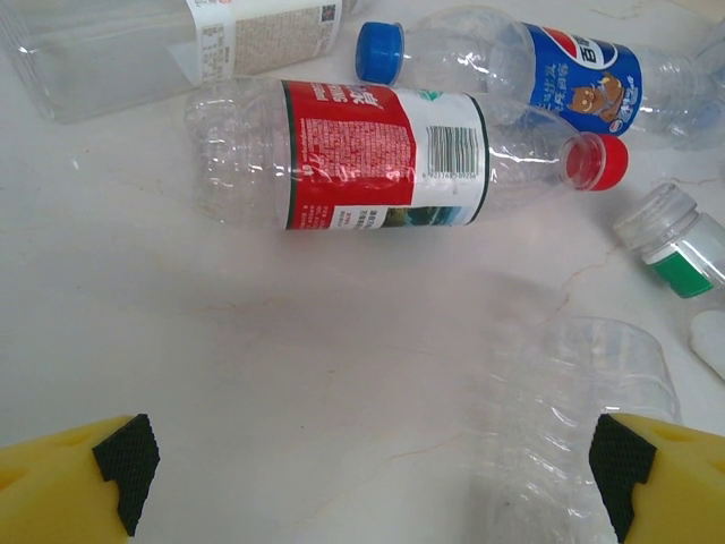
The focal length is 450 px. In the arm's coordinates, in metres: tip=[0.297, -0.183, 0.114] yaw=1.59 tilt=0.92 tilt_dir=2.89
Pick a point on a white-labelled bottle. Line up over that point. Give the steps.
White-labelled bottle: pixel (261, 24)
Where the gripper would land: (289, 455)
Error right in the image ≈ -0.033 m
Error up in the image ≈ 0.188 m
Image right, in the arm's axes = (cos(yaw), sin(yaw)) = (cos(1.59), sin(1.59)) = (-0.019, 1.000)
Image up, in the arm's axes = (-sin(yaw), cos(yaw)) = (-1.000, -0.019)
Move = error right × image right + error up × image up = -0.033 × (-0.019, 1.000) + 0.188 × (-1.000, -0.019) = (-0.187, -0.037) m
Goal = tip + move = (0.297, -0.183) + (-0.187, -0.037) = (0.110, -0.220) m
Length of the move = √((-0.187)² + (-0.037)²) = 0.191 m
Lined up to begin with (within 0.02 m)? 0.191 ≥ 0.02, so no
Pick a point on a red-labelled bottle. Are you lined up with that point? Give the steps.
Red-labelled bottle: pixel (385, 155)
Where the gripper would land: (289, 455)
Error right in the image ≈ 0.023 m
Error up in the image ≈ 0.114 m
Image right, in the arm's axes = (cos(yaw), sin(yaw)) = (cos(1.59), sin(1.59)) = (-0.019, 1.000)
Image up, in the arm's axes = (-sin(yaw), cos(yaw)) = (-1.000, -0.019)
Move = error right × image right + error up × image up = 0.023 × (-0.019, 1.000) + 0.114 × (-1.000, -0.019) = (-0.114, 0.021) m
Goal = tip + move = (0.297, -0.183) + (-0.114, 0.021) = (0.183, -0.162) m
Length of the move = √((-0.114)² + 0.021²) = 0.116 m
Lined up (within 0.02 m)? 0.116 ≥ 0.02, so no
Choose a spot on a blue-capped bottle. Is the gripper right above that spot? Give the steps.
Blue-capped bottle: pixel (532, 68)
Where the gripper would land: (289, 455)
Error right in the image ≈ 0.112 m
Error up in the image ≈ 0.195 m
Image right, in the arm's axes = (cos(yaw), sin(yaw)) = (cos(1.59), sin(1.59)) = (-0.019, 1.000)
Image up, in the arm's axes = (-sin(yaw), cos(yaw)) = (-1.000, -0.019)
Move = error right × image right + error up × image up = 0.112 × (-0.019, 1.000) + 0.195 × (-1.000, -0.019) = (-0.197, 0.108) m
Goal = tip + move = (0.297, -0.183) + (-0.197, 0.108) = (0.100, -0.075) m
Length of the move = √((-0.197)² + 0.108²) = 0.225 m
Lined up (within 0.02 m)? 0.225 ≥ 0.02, so no
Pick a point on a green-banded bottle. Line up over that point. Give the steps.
Green-banded bottle: pixel (674, 244)
Where the gripper would land: (289, 455)
Error right in the image ≈ 0.198 m
Error up in the image ≈ 0.107 m
Image right, in the arm's axes = (cos(yaw), sin(yaw)) = (cos(1.59), sin(1.59)) = (-0.019, 1.000)
Image up, in the arm's axes = (-sin(yaw), cos(yaw)) = (-1.000, -0.019)
Move = error right × image right + error up × image up = 0.198 × (-0.019, 1.000) + 0.107 × (-1.000, -0.019) = (-0.111, 0.196) m
Goal = tip + move = (0.297, -0.183) + (-0.111, 0.196) = (0.186, 0.013) m
Length of the move = √((-0.111)² + 0.196²) = 0.225 m
Lined up to begin with (within 0.02 m)? 0.225 ≥ 0.02, so no
